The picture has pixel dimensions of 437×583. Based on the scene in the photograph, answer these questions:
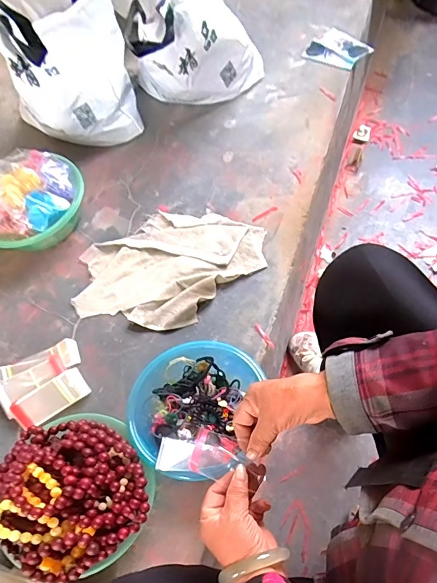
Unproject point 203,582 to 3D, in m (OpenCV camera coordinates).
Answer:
(-0.020, 0.339, 0.402)

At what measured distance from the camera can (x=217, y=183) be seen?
1004 mm

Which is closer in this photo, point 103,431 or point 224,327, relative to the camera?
point 103,431

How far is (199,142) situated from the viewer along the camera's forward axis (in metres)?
1.105

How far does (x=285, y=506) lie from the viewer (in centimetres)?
72.4

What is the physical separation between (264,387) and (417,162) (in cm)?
106.2

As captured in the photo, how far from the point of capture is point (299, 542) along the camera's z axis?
2.239 ft

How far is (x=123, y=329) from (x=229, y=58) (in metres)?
0.690

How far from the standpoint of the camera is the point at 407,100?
1362 millimetres

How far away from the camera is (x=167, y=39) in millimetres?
956

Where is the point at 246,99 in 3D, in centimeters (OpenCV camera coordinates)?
(9.1, -44.5, 117.7)

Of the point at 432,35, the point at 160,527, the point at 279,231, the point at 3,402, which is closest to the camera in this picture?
the point at 160,527

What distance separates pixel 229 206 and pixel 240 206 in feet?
0.078

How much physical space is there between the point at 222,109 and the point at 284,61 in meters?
0.226

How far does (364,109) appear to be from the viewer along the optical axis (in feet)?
4.541

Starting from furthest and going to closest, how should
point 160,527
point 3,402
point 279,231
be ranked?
point 279,231, point 3,402, point 160,527

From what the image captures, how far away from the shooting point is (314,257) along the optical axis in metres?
1.067

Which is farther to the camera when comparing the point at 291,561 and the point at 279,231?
the point at 279,231

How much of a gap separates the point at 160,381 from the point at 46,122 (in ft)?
2.303

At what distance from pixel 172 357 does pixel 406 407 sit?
0.430 metres

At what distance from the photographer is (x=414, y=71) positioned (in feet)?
4.671

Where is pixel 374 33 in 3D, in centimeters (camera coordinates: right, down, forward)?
(56.5, -83.7, 159.5)

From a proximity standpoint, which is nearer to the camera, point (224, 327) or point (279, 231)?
point (224, 327)
